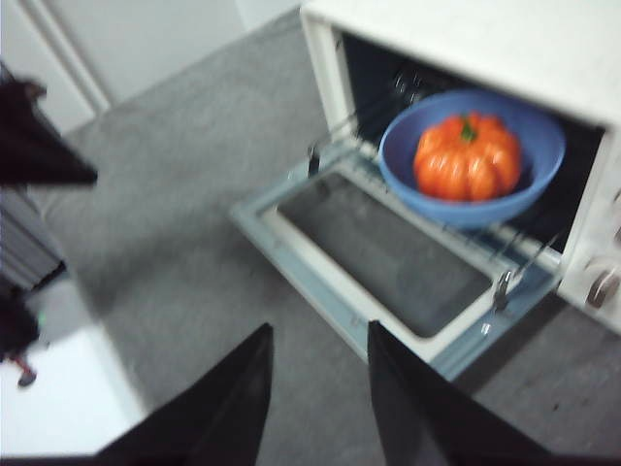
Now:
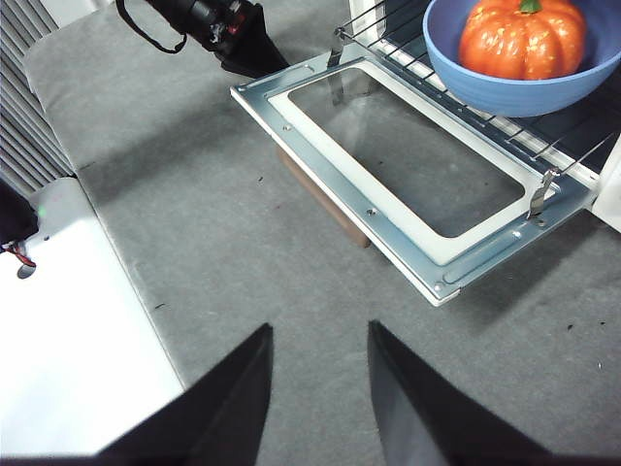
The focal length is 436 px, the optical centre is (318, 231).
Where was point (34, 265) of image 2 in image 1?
[34, 373]
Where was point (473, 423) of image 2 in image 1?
on the gripper
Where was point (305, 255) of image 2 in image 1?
[297, 349]
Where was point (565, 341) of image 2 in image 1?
[553, 422]
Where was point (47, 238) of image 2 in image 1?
[47, 343]
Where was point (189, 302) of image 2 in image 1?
hidden
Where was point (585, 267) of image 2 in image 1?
[561, 345]
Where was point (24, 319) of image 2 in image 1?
[24, 432]
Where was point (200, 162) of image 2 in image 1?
[193, 260]
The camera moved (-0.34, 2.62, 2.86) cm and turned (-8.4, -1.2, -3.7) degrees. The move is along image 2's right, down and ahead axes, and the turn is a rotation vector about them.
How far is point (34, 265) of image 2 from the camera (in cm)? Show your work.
Match in image 1: (34, 373)
Lens distortion: small
Corrected for the turn = (34, 373) rotated by (8.4, 1.2, 3.7) degrees = (50, 287)
Parallax in y = 287 - 265 = 22 px
Pixels from centre = 287 - 231 = 56 px
Depth = (focal length * move down - pixels from centre * move ahead) / parallax = (436 * 2.62 - 56 * 2.86) / 22 = (1142.32 - 160.16) / 22 = 982.16 / 22 = 44.6 cm
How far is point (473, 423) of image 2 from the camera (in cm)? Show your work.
Match in image 1: it moves with the camera, so can't triangulate
Estimated depth: about 7.3 cm
